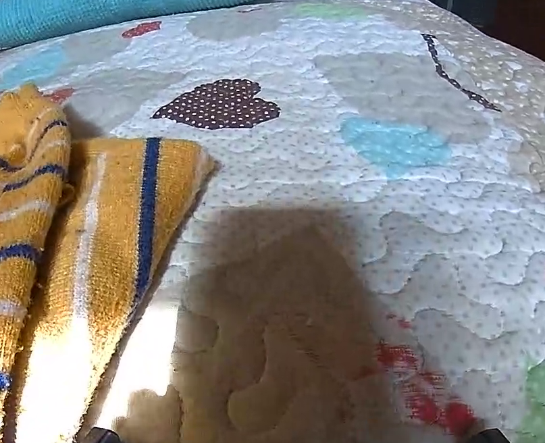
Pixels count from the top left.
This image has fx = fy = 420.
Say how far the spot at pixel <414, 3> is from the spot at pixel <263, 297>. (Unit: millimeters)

Best guess: 515 mm.

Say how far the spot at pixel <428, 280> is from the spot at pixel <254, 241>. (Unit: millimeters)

Best guess: 64 mm.

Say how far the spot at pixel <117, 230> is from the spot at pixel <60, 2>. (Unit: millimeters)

Best guess: 462 mm.

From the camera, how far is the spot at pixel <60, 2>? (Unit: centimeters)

Estimated at 42.1 cm.

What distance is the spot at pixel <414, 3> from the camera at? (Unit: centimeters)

48.3 cm, roughly.

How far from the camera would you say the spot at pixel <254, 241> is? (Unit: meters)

I'd estimate 0.152 m.

